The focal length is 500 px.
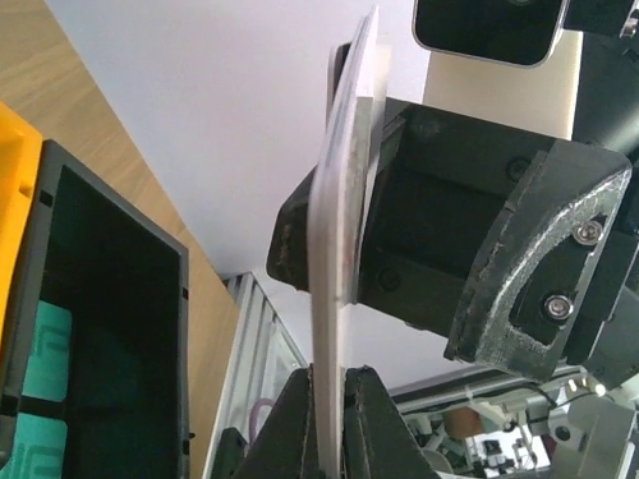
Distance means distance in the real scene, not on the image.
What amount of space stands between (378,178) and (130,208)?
0.182 metres

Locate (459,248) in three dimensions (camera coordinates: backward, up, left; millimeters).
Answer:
(-152, -3, -43)

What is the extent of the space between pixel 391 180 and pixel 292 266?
0.208ft

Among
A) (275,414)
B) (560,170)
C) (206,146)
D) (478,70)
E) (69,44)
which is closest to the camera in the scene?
(275,414)

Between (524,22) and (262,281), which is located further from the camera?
(262,281)

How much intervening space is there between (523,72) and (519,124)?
0.64 inches

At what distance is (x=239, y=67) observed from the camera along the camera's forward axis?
18.66 inches

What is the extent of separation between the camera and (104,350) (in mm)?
303

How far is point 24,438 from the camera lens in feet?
0.840

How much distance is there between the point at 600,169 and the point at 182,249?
0.262m

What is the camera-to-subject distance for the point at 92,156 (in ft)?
1.297

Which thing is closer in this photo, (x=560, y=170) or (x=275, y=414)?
(x=275, y=414)

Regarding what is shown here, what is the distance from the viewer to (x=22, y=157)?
0.711 feet

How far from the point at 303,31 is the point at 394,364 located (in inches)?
18.39

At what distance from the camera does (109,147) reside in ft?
1.384

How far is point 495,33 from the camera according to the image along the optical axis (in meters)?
0.142

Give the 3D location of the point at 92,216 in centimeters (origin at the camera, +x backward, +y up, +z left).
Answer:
(-27.2, 1.3, 12.2)

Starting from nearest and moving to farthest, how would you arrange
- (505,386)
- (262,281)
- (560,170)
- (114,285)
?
(560,170), (114,285), (262,281), (505,386)

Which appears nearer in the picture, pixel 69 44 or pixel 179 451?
pixel 179 451

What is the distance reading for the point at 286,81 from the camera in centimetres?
48.2

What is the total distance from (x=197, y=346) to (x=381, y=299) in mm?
343

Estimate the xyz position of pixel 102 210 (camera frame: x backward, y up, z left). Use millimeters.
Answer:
(-271, 16, 116)

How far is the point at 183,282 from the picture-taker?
0.317 metres
